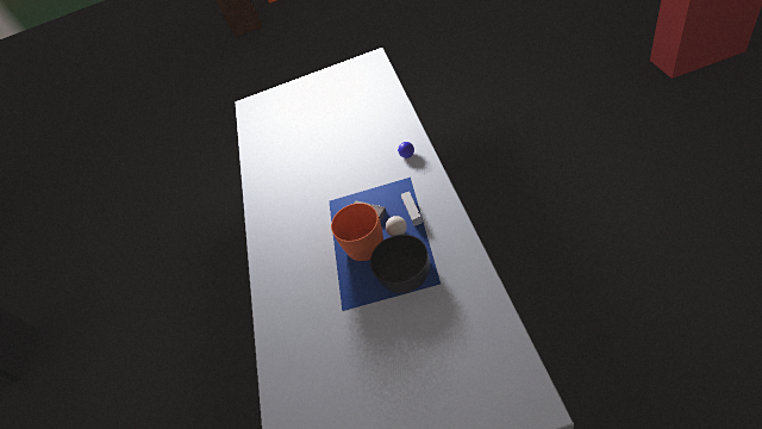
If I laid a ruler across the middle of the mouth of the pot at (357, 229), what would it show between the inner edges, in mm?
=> 102 mm
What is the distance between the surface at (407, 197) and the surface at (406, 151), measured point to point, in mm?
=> 148 mm
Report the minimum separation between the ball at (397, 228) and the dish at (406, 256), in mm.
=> 18 mm
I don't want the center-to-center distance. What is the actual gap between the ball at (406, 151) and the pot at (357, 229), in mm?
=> 220 mm
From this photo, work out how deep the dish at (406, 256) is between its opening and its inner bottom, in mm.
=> 41 mm
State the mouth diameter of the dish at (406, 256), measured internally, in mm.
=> 119 mm
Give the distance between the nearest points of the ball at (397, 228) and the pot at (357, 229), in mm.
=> 9 mm
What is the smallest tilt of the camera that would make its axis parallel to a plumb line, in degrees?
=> 42°
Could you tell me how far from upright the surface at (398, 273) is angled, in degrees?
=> 90°
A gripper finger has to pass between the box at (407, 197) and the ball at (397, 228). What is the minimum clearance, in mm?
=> 15 mm
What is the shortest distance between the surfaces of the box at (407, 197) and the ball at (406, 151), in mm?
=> 125 mm
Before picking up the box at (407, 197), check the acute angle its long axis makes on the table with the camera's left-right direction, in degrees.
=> 74°
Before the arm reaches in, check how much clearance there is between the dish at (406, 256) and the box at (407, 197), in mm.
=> 57 mm
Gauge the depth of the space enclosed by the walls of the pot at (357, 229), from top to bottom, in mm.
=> 85 mm
